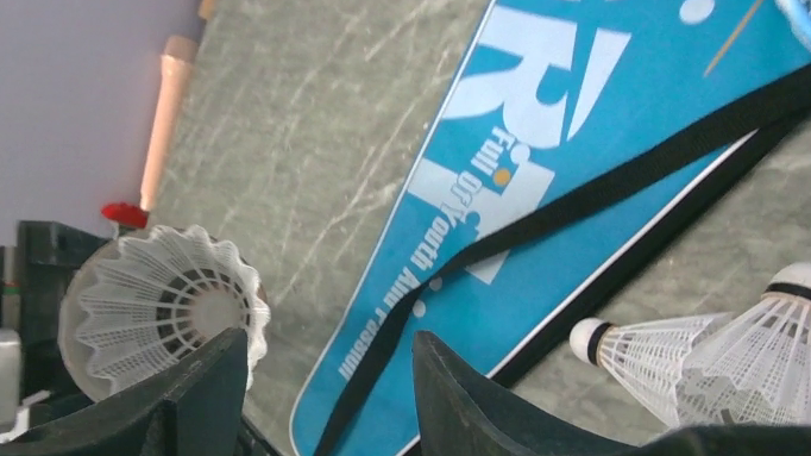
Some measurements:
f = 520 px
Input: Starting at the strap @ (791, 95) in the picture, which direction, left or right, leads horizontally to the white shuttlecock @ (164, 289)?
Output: left
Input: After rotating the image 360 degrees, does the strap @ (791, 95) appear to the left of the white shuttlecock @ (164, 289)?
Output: no
